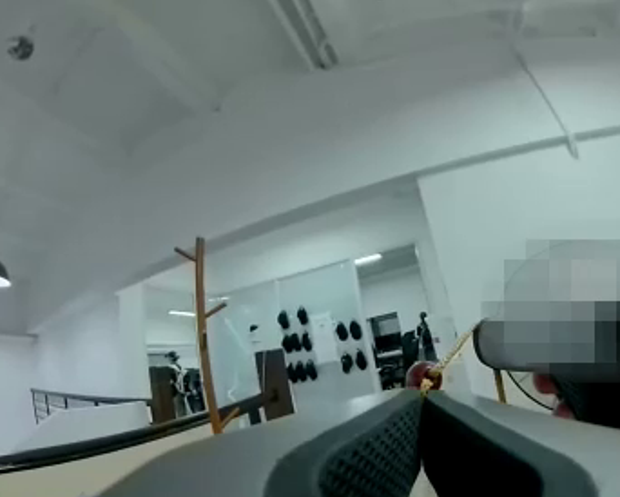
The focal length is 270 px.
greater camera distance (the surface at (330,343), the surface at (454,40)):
The surface at (330,343)
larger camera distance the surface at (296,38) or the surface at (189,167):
The surface at (189,167)
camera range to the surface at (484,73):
1.49 metres
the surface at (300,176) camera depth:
2.00 metres
